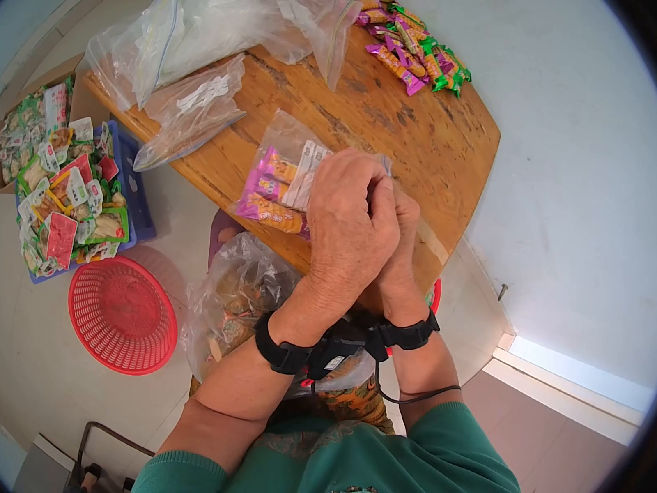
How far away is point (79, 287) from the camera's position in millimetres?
450

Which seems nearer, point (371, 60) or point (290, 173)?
point (290, 173)

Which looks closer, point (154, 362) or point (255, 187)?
point (255, 187)

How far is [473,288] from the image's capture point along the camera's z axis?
3.691 feet

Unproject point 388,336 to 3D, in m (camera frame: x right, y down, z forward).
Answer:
(0.075, 0.110, 0.292)

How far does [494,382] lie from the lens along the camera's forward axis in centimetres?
111.7

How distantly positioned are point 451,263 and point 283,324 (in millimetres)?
1028

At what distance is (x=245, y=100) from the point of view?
0.774ft

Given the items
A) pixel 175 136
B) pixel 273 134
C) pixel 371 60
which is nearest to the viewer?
pixel 175 136

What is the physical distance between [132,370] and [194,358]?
506 mm

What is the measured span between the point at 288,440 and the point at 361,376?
132 millimetres

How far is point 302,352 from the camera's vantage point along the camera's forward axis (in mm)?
216

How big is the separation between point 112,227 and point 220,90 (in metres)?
0.438

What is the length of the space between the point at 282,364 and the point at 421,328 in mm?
160

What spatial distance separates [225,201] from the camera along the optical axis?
245 millimetres

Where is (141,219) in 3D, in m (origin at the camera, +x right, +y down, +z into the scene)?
(-0.503, -0.073, 0.547)

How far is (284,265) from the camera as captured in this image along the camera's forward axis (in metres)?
0.293

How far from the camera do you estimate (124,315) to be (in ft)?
1.863

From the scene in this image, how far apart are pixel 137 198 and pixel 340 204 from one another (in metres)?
0.636

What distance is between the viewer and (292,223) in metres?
0.243

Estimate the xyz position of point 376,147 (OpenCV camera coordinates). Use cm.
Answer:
(6.3, -12.4, 30.1)

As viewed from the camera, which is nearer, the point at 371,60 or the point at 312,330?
the point at 312,330

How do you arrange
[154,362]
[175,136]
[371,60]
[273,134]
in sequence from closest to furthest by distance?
[175,136] → [273,134] → [371,60] → [154,362]
